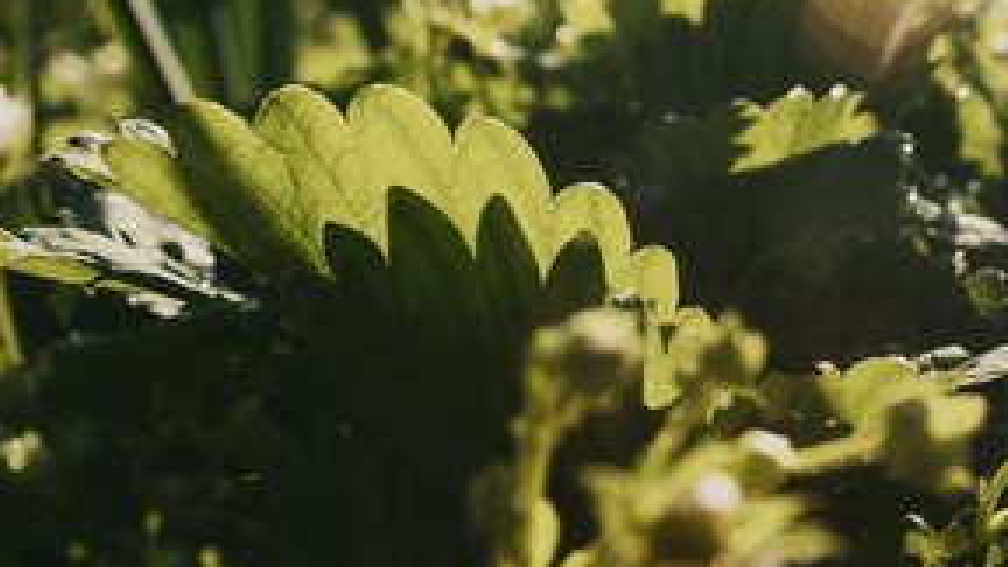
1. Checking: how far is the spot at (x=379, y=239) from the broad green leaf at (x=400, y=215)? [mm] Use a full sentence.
The 3D distance between the spot at (x=379, y=239) and the broad green leaf at (x=400, y=215) comes to 15 mm.
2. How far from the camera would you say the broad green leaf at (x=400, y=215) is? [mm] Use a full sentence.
The broad green leaf at (x=400, y=215) lies at roughly 389 mm from the camera.
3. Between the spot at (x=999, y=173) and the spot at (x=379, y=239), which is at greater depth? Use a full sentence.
Between the spot at (x=999, y=173) and the spot at (x=379, y=239), the greater distance from the camera belongs to the spot at (x=999, y=173).
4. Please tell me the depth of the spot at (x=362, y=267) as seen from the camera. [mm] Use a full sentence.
The spot at (x=362, y=267) has a depth from the camera of 395 mm.
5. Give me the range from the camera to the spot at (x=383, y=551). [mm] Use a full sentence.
The camera sees the spot at (x=383, y=551) at a depth of 364 mm.
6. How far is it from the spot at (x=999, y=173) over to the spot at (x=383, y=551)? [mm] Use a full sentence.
A string stretched from the spot at (x=999, y=173) to the spot at (x=383, y=551) would measure 209 mm.
